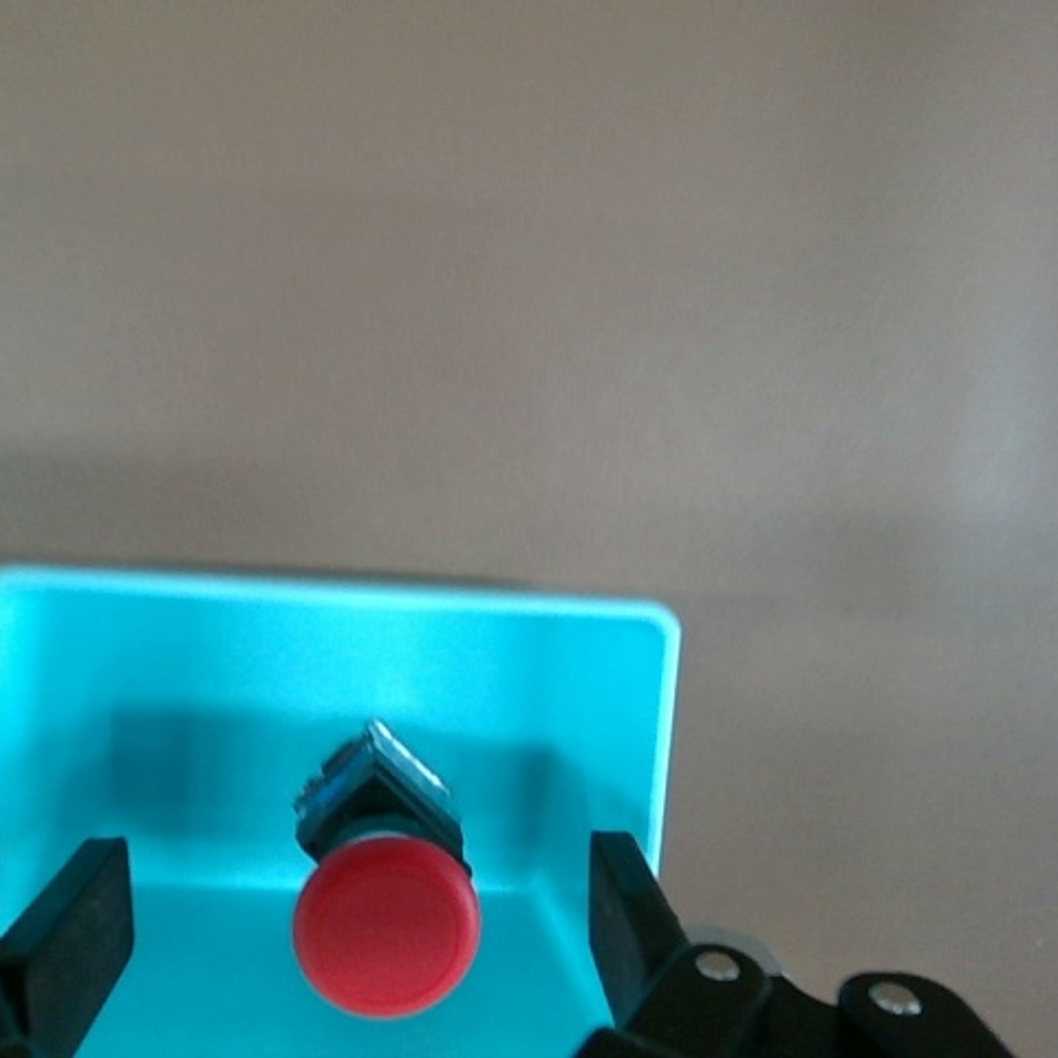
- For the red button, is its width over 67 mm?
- No.
